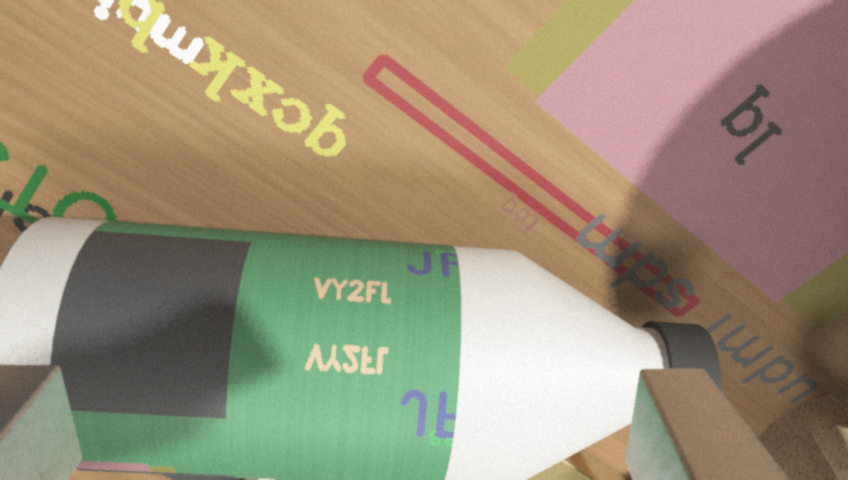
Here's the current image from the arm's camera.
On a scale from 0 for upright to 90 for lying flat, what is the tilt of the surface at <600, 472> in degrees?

0

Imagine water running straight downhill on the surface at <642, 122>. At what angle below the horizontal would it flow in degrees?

0

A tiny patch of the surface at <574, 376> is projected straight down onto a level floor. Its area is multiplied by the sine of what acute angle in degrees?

43

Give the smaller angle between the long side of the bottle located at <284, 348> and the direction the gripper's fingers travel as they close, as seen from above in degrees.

6

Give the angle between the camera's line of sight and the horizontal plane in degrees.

55

